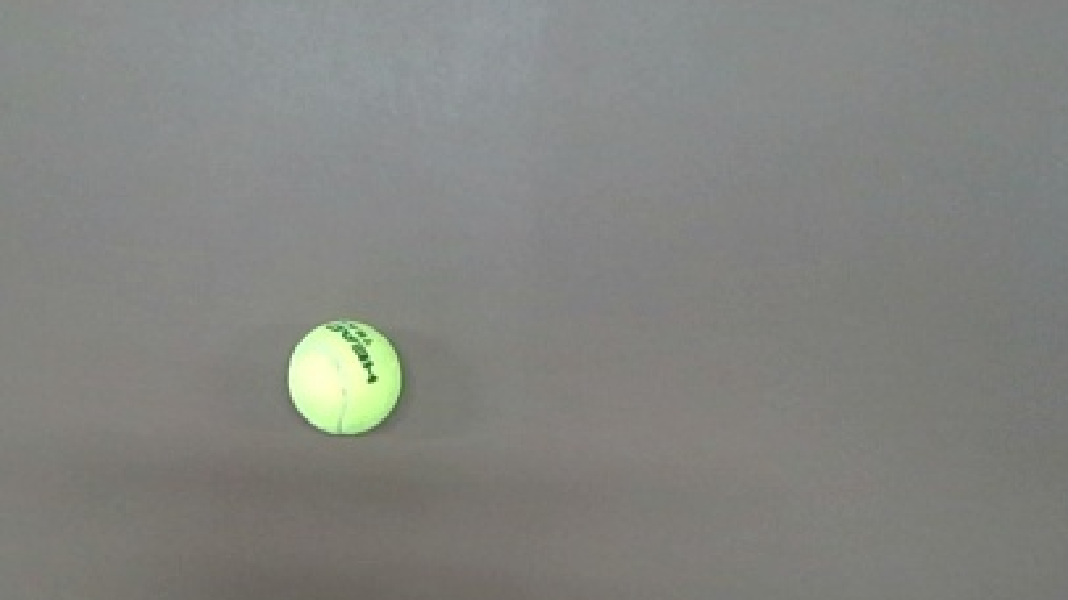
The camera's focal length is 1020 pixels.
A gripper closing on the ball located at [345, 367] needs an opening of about 6.5 centimeters.
